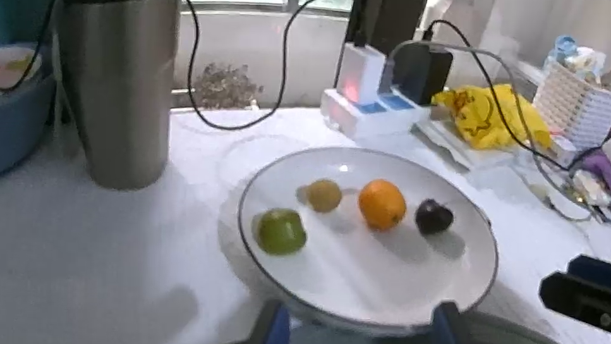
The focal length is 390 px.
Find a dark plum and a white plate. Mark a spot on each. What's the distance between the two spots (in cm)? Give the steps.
Dark plum: pixel (434, 217), depth ≈ 28.2 cm
White plate: pixel (460, 276), depth ≈ 26.1 cm
Difference across the image ≈ 4.3 cm
Depth difference = 28.2 − 26.1 = 2.1 cm
Distance = √(difference across the image² + depth difference²) = √(4.3² + 2.1²) = 4.8 cm
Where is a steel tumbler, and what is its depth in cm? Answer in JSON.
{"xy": [120, 79], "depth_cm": 20.7}
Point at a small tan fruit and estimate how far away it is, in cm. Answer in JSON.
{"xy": [325, 195], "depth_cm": 28.0}
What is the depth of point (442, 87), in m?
0.429
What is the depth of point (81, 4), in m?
0.163
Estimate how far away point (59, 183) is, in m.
0.247
